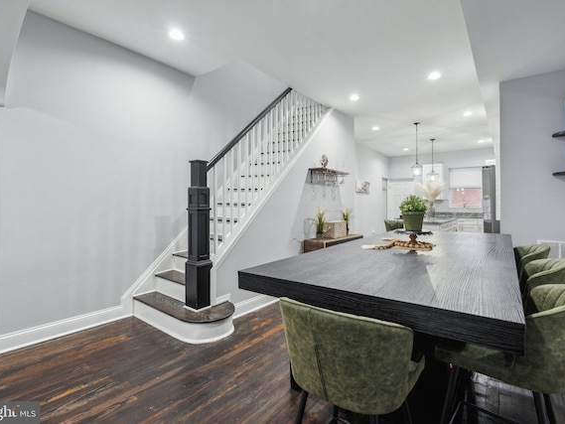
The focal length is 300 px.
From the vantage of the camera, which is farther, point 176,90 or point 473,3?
point 176,90

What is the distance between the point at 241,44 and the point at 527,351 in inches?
128

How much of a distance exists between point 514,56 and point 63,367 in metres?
4.70

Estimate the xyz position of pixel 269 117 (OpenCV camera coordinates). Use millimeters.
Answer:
(-188, -1405, 4521)

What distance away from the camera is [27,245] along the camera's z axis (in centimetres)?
264

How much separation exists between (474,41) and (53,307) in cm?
445

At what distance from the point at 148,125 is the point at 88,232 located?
132cm

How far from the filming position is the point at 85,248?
2982 millimetres

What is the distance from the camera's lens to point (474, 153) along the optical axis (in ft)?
27.5

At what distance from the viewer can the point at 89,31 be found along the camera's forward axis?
2938 millimetres

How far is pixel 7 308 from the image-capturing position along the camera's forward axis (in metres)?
2.54

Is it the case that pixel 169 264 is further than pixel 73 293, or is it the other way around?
pixel 169 264

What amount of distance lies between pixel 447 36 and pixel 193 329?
3587mm

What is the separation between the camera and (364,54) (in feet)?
10.7

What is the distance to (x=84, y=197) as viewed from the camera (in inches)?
117

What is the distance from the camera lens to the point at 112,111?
10.4 ft

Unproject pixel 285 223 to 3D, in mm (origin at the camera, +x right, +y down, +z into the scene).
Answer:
(44, 163, 4172)

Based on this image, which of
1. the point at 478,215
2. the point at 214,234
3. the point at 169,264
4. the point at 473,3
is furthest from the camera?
the point at 478,215

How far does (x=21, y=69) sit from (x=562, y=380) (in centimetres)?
399

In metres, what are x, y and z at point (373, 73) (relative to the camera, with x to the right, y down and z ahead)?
(1.13, -1.70, 3.72)

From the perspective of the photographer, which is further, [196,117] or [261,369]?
[196,117]

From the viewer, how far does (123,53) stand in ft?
10.7

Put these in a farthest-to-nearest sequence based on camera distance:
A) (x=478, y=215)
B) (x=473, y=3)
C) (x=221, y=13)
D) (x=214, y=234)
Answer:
(x=478, y=215), (x=214, y=234), (x=221, y=13), (x=473, y=3)
